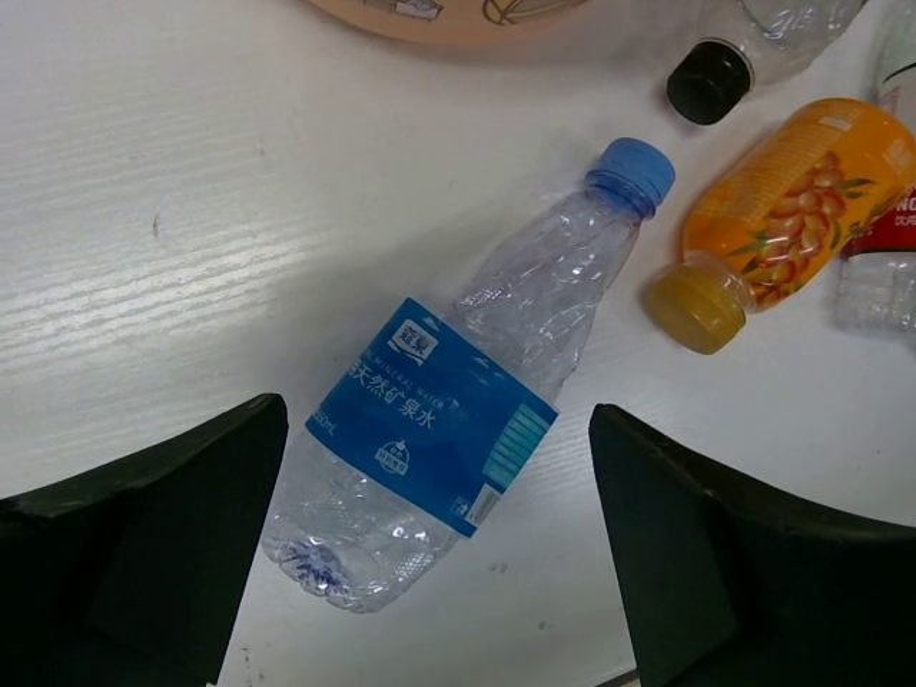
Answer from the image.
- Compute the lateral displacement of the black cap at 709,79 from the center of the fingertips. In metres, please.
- 0.107 metres to the right, more or less.
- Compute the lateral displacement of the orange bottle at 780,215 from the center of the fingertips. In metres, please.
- 0.135 metres to the right, more or less.
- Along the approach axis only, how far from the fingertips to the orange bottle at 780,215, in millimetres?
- Estimated 103 millimetres.
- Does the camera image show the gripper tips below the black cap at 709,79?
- Yes.
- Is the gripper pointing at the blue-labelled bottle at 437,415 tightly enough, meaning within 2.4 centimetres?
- no
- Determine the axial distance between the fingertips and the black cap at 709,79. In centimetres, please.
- 14.8 centimetres in the pointing direction.
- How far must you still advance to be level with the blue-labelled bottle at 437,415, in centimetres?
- That'd be 3.3 centimetres.
